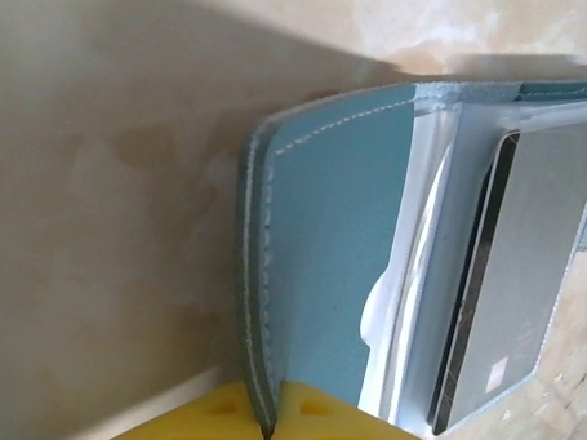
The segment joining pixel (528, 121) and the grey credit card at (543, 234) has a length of 39mm.
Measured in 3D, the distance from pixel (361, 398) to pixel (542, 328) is 73mm.
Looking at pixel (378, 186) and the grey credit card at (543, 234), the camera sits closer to pixel (378, 186).
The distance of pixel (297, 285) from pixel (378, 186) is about 27mm.
